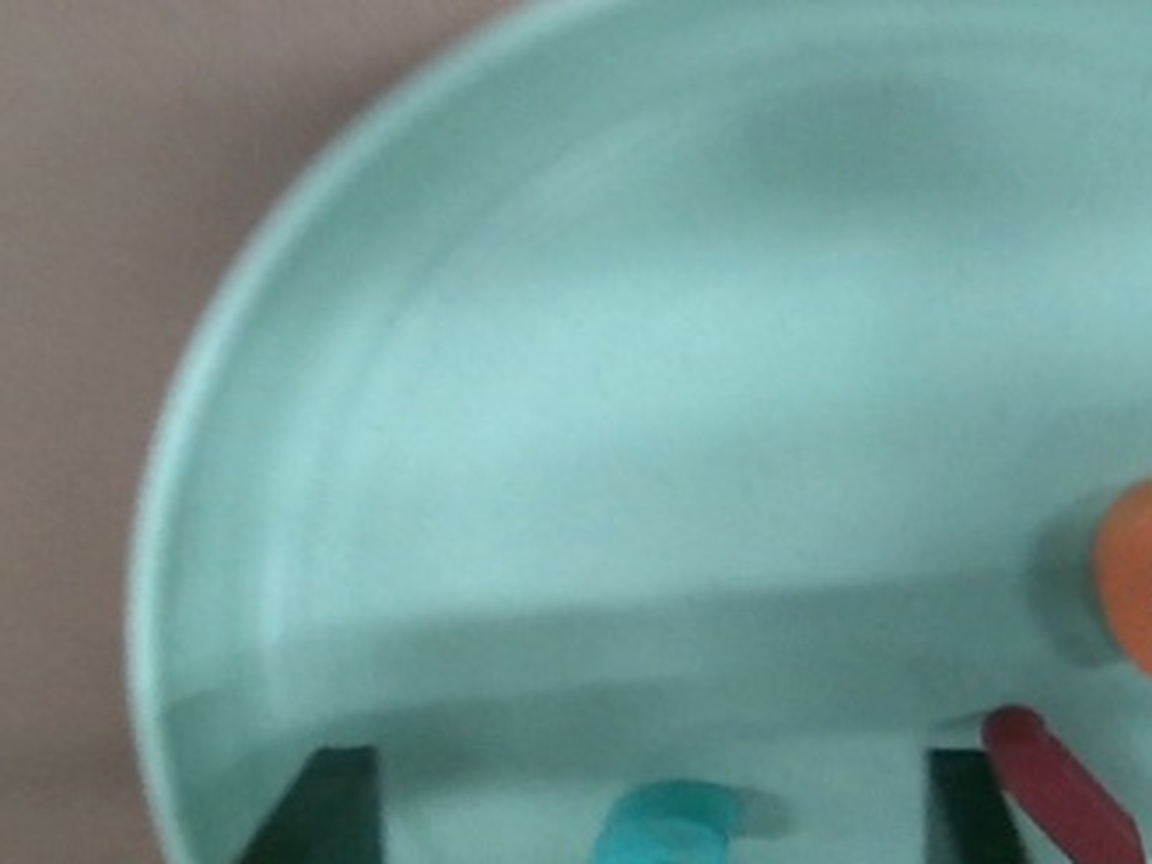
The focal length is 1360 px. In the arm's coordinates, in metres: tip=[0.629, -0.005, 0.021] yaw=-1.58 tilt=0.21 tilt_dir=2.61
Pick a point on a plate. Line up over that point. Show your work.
Plate: pixel (660, 243)
Spot straight below the gripper: (675, 711)
Gap right in the picture ~ -0.001 m
Gap up in the picture ~ 0.065 m
Picture right, in the arm's axes = (cos(yaw), sin(yaw)) = (cos(-1.58), sin(-1.58)) = (-0.009, -1.000)
Picture up, in the arm's axes = (-sin(yaw), cos(yaw)) = (1.000, -0.009)
Move = gap right * picture right + gap up * picture up = -0.001 * (-0.009, -1.000) + 0.065 * (1.000, -0.009) = (0.065, 0.000) m
Target = tip + move = (0.629, -0.005) + (0.065, 0.000) = (0.694, -0.005) m
Length of the move = sqrt(0.065**2 + 0.000**2) = 0.065 m
Lined up already (within 0.02 m)? 0.065 >= 0.02, so no
